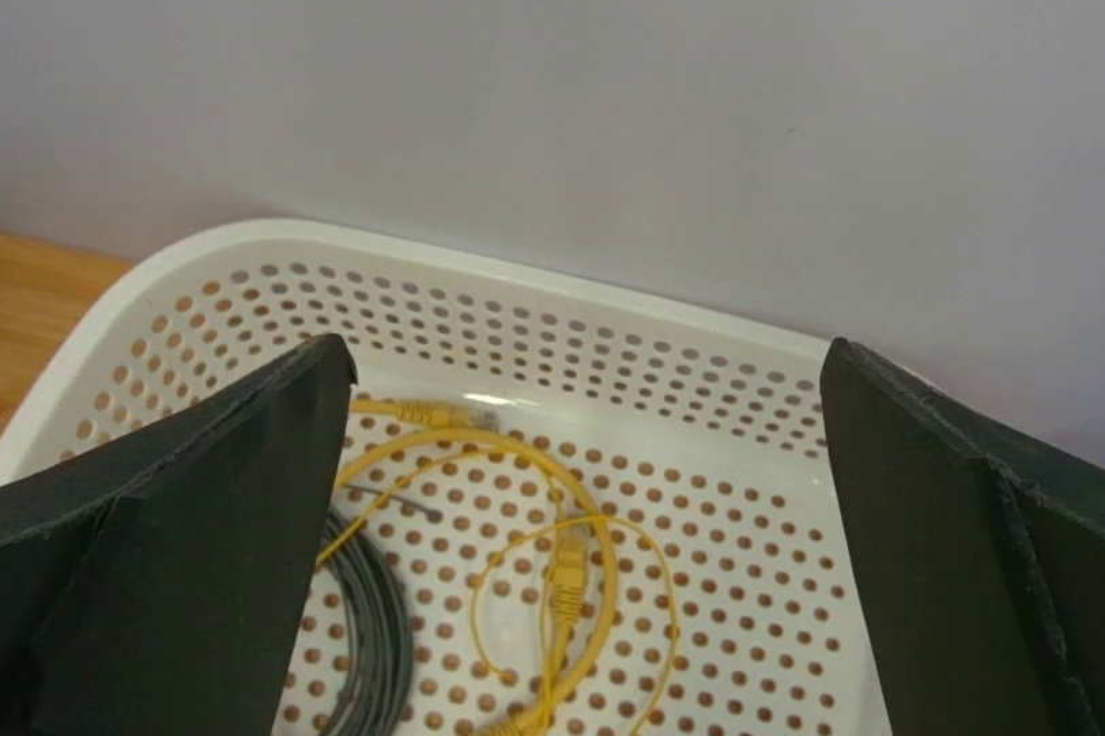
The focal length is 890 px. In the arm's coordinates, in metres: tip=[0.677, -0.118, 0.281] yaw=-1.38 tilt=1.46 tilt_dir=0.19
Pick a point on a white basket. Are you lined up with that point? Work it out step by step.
White basket: pixel (664, 391)
Where the gripper would land, going straight down: (544, 636)
Offset right in the image ≈ 0.046 m
Offset up in the image ≈ 0.093 m
Image right, in the arm's axes = (cos(yaw), sin(yaw)) = (cos(-1.38), sin(-1.38)) = (0.190, -0.982)
Image up, in the arm's axes = (-sin(yaw), cos(yaw)) = (0.982, 0.190)
Move = offset right * image right + offset up * image up = 0.046 * (0.190, -0.982) + 0.093 * (0.982, 0.190) = (0.100, -0.028) m
New position = tip + move = (0.677, -0.118) + (0.100, -0.028) = (0.777, -0.146) m
Distance to move = sqrt(0.100^2 + (-0.028)^2) = 0.104 m
Lined up (within 0.02 m)? 0.104 >= 0.02, so no
